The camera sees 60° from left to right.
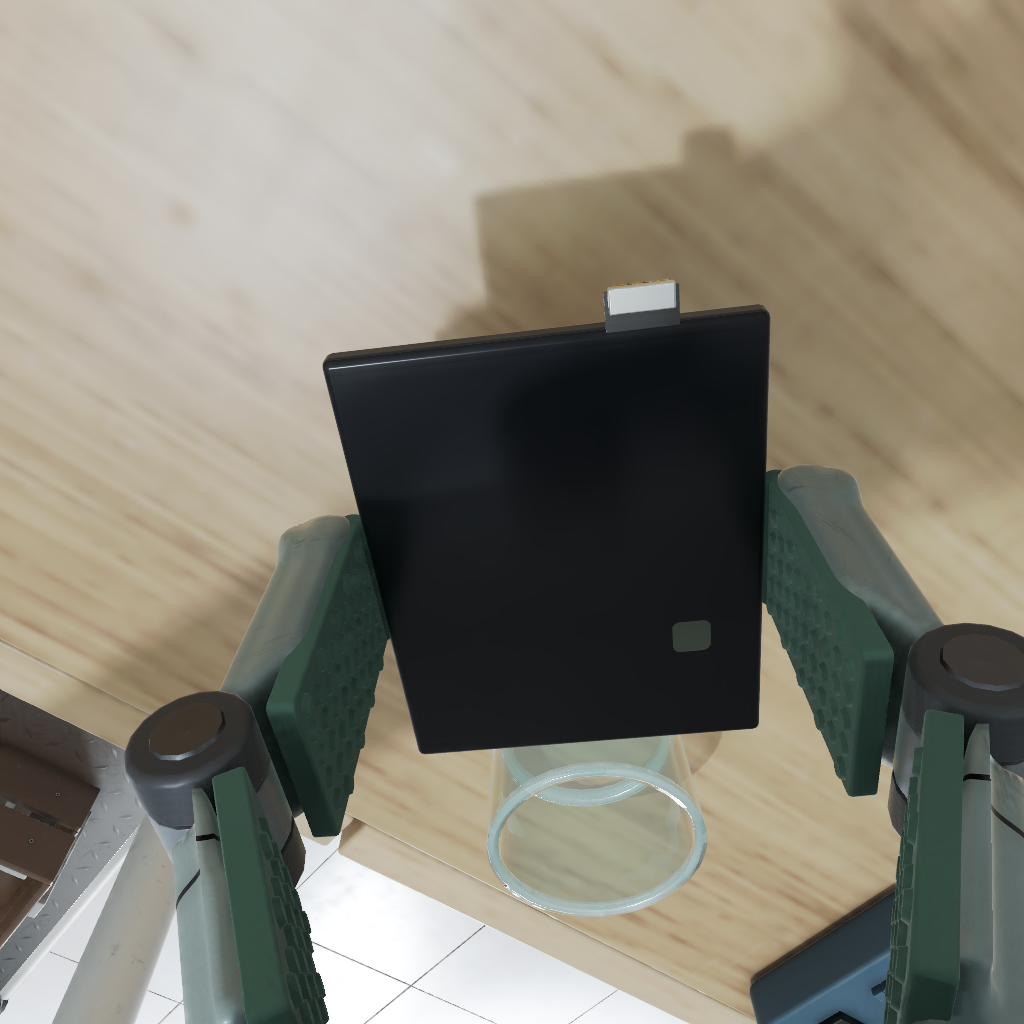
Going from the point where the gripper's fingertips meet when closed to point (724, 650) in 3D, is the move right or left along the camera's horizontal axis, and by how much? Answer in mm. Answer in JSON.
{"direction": "right", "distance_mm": 27}

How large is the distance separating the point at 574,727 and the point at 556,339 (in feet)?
0.242

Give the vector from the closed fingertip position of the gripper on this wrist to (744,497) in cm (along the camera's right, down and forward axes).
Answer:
(2.7, -1.5, -0.2)

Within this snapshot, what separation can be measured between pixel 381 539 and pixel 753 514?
58 millimetres

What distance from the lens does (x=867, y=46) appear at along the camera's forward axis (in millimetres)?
168

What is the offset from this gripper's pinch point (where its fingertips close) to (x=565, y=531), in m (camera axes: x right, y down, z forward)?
(0.000, -0.010, 0.002)

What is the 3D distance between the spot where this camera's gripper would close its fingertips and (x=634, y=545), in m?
0.013

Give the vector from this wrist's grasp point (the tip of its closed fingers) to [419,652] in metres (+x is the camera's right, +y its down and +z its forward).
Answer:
(-0.025, 0.012, 0.015)

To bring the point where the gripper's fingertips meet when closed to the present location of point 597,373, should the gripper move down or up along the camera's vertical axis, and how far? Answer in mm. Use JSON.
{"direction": "up", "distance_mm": 32}

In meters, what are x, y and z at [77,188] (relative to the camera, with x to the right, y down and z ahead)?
(-0.089, -0.067, 0.181)

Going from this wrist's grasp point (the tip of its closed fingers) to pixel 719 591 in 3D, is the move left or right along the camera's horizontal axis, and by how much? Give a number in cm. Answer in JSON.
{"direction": "right", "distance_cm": 2.5}

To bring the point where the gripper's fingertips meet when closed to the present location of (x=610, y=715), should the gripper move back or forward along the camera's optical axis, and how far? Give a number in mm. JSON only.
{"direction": "forward", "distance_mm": 22}

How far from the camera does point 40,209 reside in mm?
183

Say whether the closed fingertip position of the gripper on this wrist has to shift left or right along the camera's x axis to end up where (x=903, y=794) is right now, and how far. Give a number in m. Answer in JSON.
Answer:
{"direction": "right", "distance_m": 0.037}

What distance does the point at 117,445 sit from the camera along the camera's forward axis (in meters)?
0.210

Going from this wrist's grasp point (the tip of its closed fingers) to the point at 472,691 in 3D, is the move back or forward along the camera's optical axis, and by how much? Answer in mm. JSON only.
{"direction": "forward", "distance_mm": 20}

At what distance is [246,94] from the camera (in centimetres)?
17.2

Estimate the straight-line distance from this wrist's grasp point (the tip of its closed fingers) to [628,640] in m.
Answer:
0.019

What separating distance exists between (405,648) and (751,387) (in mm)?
71

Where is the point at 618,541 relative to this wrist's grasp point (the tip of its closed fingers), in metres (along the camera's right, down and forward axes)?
(0.008, -0.008, 0.003)
